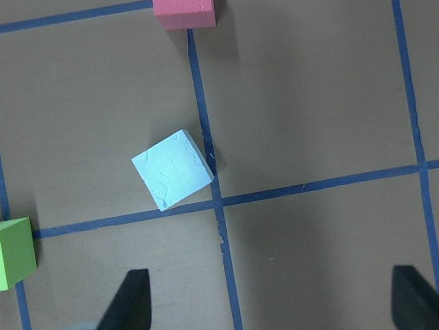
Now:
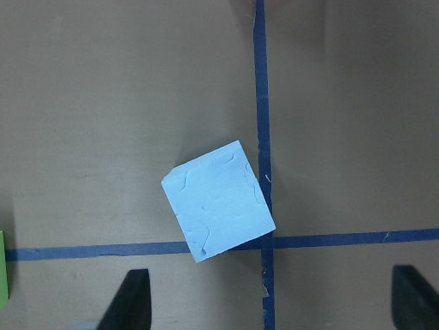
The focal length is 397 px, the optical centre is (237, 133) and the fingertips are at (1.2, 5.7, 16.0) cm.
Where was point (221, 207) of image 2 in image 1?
[173, 171]
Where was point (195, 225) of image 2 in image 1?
[157, 185]
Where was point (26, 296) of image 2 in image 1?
[49, 264]
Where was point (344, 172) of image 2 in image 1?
[266, 144]
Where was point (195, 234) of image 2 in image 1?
[158, 192]
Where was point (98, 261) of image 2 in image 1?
[99, 231]
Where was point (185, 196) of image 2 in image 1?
[148, 167]
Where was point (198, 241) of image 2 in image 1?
[160, 196]
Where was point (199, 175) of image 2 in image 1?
[156, 151]
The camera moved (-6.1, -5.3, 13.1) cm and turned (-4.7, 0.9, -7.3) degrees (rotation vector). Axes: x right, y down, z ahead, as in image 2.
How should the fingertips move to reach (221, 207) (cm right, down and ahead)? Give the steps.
Match in image 1: (173, 171)
Lens distortion: small
Corrected for the turn = (173, 171) rotated by (4.7, -0.9, 7.3) degrees = (165, 130)
Shift in y = 130 - 207 = -77 px
Pixels from centre = 130 - 133 = -3 px
Depth = (focal length × move down - pixels from centre × move ahead) / shift = (397 × (-5.3) - (-3) × 13.1) / (-77) = (-2104.1 - (-39.3)) / (-77) = -2064.8 / (-77) = 26.8 cm
Right of the camera = (x - centre x) × depth / focal length = (221 - 237) × 26.8 / 397 = -1.1 cm
Down from the camera = (y - centre y) × depth / focal length = (207 - 133) × 26.8 / 397 = 5.0 cm
From the fingertips = (right, down, depth) - fingertips = (-1.1, 5.0, 26.8) - (1.2, 5.7, 16.0) = (-2.3, -0.7, 10.8) cm
If I closed now, would that point be between the fingertips? no
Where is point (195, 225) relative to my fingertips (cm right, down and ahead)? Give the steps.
Match in image 1: (157, 185)
Lens distortion: small
Corrected for the turn = (157, 185) rotated by (4.7, -0.9, 7.3) degrees = (147, 141)
Shift in y = 141 - 225 = -84 px
Pixels from centre = 141 - 133 = 8 px
Depth = (focal length × move down - pixels from centre × move ahead) / shift = (397 × (-5.3) - 8 × 13.1) / (-84) = (-2104.1 - 104.8) / (-84) = -2208.9 / (-84) = 26.3 cm
Right of the camera = (x - centre x) × depth / focal length = (195 - 237) × 26.3 / 397 = -2.8 cm
Down from the camera = (y - centre y) × depth / focal length = (225 - 133) × 26.3 / 397 = 6.1 cm
From the fingertips = (right, down, depth) - fingertips = (-2.8, 6.1, 26.3) - (1.2, 5.7, 16.0) = (-4.0, 0.4, 10.3) cm
If I closed now, would that point be between the fingertips? no
